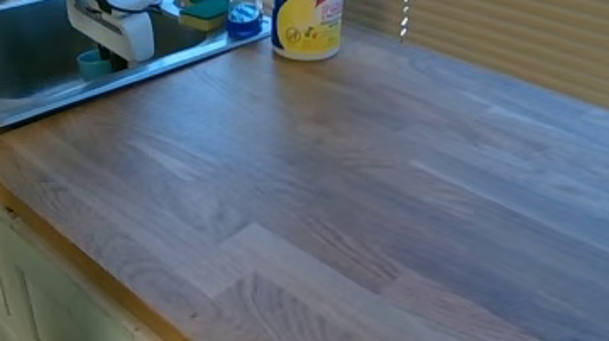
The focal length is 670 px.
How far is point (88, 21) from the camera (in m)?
1.07
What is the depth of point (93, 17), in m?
1.05
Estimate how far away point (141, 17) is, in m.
0.99
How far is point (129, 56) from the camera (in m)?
1.01
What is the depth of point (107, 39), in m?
1.05
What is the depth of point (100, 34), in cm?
105.7
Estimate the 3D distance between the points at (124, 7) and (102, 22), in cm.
9.2
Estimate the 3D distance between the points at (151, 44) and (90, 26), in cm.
13.0
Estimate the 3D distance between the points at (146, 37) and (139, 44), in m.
0.01
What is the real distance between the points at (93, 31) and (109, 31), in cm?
5.3
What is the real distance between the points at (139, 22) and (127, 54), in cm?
5.8
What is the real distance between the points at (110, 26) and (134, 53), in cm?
6.8
